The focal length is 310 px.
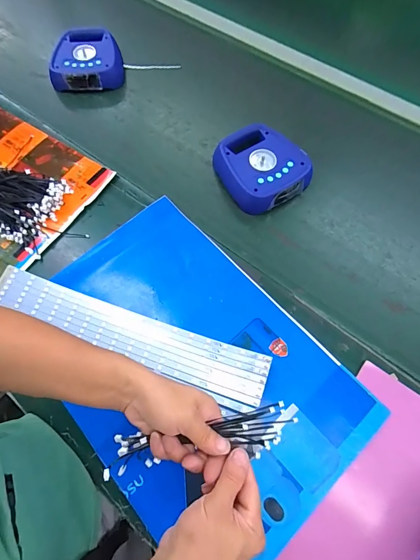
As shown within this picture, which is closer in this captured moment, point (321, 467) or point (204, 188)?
point (321, 467)

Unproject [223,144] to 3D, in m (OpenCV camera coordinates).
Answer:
(0.026, -0.258, 0.596)

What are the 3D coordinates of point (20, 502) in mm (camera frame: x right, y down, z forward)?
(-178, 210, 295)

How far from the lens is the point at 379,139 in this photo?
641 mm

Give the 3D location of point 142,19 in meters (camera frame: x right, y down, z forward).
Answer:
(-0.185, -0.718, 0.863)

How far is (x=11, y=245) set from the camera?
55.5 centimetres

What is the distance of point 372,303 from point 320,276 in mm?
92

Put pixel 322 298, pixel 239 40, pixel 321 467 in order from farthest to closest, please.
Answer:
pixel 239 40, pixel 322 298, pixel 321 467

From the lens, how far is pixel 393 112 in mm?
637

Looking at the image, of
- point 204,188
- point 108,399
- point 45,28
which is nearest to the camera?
point 108,399

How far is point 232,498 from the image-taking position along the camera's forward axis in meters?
0.284

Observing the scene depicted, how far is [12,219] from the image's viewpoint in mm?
560

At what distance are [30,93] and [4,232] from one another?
14.35 inches

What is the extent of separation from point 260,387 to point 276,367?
0.048 m

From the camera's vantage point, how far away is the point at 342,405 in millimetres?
452

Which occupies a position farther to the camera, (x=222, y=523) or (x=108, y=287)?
(x=108, y=287)

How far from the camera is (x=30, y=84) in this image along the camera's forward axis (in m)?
0.703

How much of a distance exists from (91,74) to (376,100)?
0.612m

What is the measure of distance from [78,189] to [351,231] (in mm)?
514

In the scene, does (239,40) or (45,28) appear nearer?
(239,40)

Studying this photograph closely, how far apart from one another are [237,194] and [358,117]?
0.323m

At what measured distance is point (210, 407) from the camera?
0.329m

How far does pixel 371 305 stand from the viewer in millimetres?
512
